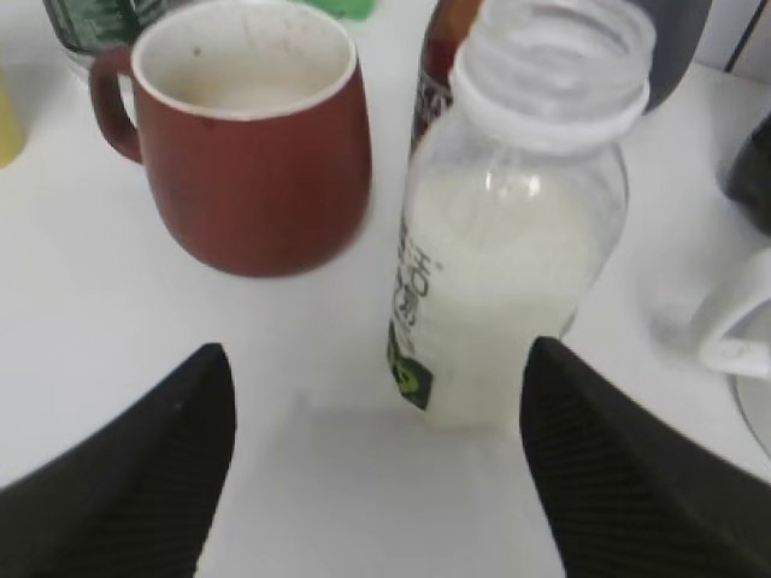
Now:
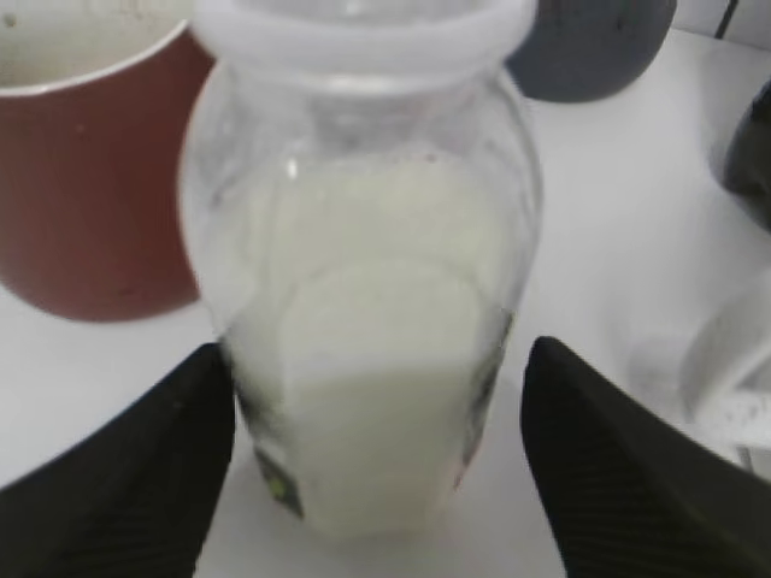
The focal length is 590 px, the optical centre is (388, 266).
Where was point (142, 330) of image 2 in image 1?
[283, 285]
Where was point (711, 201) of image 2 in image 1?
[716, 206]
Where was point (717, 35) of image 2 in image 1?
[726, 69]
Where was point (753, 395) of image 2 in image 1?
[740, 341]
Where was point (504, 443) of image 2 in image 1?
hidden
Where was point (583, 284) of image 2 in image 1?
[614, 265]
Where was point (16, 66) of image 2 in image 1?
[198, 83]
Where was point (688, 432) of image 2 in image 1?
[693, 373]
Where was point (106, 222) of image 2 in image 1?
[282, 201]
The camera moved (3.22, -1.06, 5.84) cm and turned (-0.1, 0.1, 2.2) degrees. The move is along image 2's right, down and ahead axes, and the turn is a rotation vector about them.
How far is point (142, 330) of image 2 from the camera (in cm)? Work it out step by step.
Same point in image 1: (283, 285)
Lens distortion: small
With the camera's turn undone = (283, 285) rotated by (0.1, -0.1, -2.2) degrees = (283, 288)
Parallax in x = 283 - 142 = 141 px
Pixels from centre = 283 - 388 = -105 px
Depth = (focal length * move right - pixels from centre * move ahead) / parallax = (590 * 3.22 - (-105) * 5.84) / 141 = (1899.8 - (-613.2)) / 141 = 2513 / 141 = 17.8 cm
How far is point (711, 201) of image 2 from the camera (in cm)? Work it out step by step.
Same point in image 1: (716, 206)
Lens distortion: small
With the camera's turn undone = (716, 206) rotated by (0.1, -0.1, -2.2) degrees = (712, 192)
Parallax in y = 192 - 201 = -9 px, too small to triangulate
Depth by eye: about 22.8 cm
